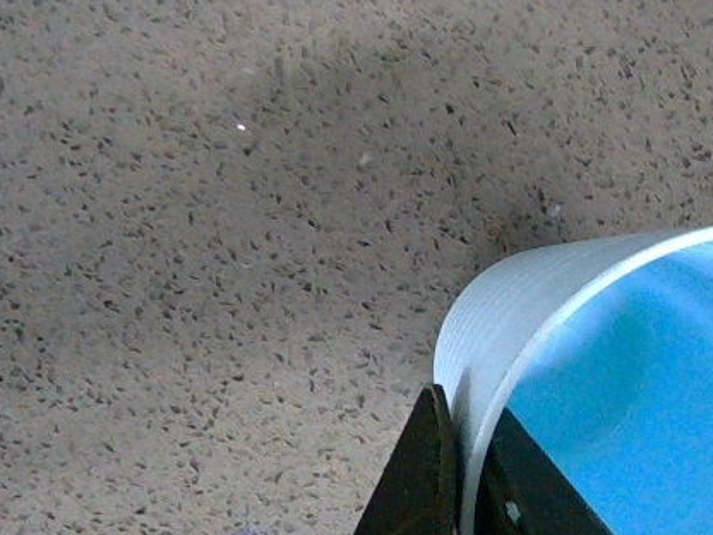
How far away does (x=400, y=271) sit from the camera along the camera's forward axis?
179 millimetres

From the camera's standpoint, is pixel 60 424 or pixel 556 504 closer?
pixel 556 504

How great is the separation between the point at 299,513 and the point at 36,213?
0.333ft

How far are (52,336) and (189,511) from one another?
56 mm

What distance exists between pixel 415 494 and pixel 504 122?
12.9cm

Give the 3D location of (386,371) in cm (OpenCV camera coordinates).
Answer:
(0.8, 2.7, 17.8)

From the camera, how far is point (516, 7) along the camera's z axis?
18.3 cm

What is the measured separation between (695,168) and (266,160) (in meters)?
0.116

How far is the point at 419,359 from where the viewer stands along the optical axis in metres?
0.178

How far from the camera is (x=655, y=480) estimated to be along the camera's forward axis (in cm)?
14.6

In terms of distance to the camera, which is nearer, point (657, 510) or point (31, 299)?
point (657, 510)

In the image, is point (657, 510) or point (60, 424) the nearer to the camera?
point (657, 510)

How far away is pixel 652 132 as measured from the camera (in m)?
0.182

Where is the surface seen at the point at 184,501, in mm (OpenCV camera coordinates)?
(-43, 59, 175)

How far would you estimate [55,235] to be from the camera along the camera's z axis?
0.177 metres

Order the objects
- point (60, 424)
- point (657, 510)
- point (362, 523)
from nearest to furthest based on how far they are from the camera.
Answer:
point (362, 523), point (657, 510), point (60, 424)

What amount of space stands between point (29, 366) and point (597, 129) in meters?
0.160

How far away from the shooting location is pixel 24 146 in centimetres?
17.8

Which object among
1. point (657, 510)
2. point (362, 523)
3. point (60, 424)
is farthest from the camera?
point (60, 424)

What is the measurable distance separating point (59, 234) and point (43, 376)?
36 mm

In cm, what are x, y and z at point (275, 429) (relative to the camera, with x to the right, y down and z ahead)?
(-2.1, 4.1, 17.6)

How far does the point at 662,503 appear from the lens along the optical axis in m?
0.140

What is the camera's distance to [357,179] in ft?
0.590
